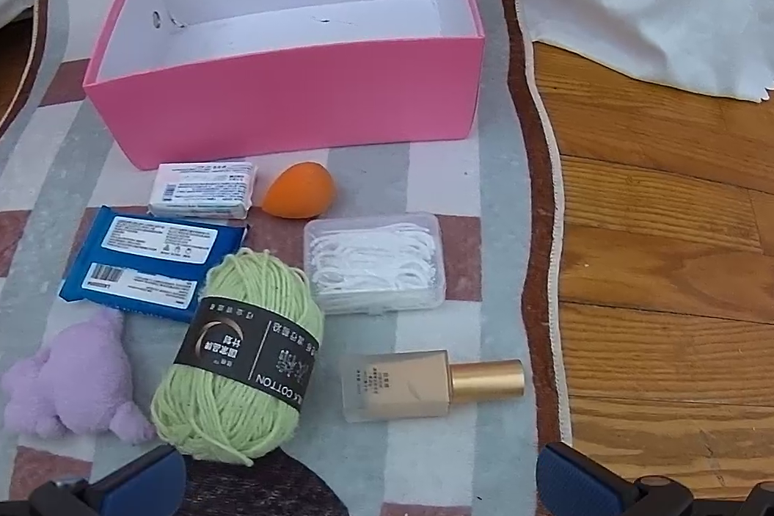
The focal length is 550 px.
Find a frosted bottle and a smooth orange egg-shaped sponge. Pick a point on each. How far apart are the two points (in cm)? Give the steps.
Frosted bottle: pixel (400, 387), depth ≈ 31.5 cm
Smooth orange egg-shaped sponge: pixel (299, 190), depth ≈ 37.1 cm
Gap across the image ≈ 14.6 cm
Depth gap = 37.1 - 31.5 = 5.6 cm
Distance = √(gap across the image² + depth gap²) = √(14.6² + 5.6²) = 15.6 cm
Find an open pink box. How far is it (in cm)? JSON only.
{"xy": [289, 102], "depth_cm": 36.5}
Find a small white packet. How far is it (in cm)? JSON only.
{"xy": [204, 188], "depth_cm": 39.0}
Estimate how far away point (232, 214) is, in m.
0.396
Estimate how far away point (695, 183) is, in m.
0.401
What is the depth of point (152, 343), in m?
0.368
